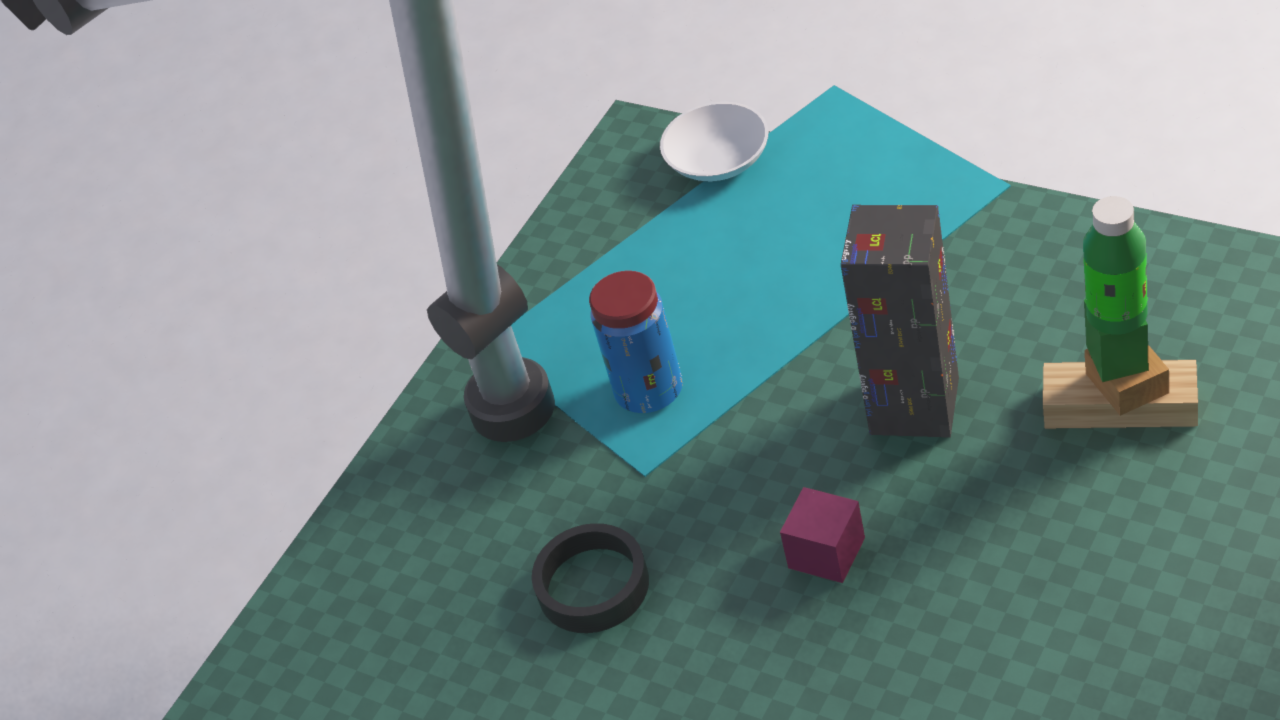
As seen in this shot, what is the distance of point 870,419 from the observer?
5.782 ft

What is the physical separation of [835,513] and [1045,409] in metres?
0.205

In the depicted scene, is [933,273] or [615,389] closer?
[933,273]

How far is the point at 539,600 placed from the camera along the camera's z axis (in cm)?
170.1

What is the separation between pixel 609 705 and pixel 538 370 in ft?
1.114

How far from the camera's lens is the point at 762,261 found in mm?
1940

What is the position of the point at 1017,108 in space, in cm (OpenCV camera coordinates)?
(52.6, -35.1, 293.6)

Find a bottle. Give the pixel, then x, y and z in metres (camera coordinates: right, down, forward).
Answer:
[1115,268], at (0.361, -0.069, 1.597)

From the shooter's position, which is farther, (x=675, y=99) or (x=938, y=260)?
(x=675, y=99)

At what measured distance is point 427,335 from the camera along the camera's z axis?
2.855 metres

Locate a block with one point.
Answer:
[1095,411]

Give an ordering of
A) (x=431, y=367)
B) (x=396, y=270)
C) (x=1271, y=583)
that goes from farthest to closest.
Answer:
(x=396, y=270)
(x=431, y=367)
(x=1271, y=583)

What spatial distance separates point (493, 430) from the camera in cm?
183.6

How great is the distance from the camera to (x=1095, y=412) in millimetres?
1724

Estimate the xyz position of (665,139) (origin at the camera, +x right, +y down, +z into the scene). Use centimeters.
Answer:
(2.5, -21.4, 204.0)

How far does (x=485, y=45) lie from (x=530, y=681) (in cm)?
176.2

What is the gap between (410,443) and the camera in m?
1.873

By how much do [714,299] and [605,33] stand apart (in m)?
1.387

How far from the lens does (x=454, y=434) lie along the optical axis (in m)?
1.870
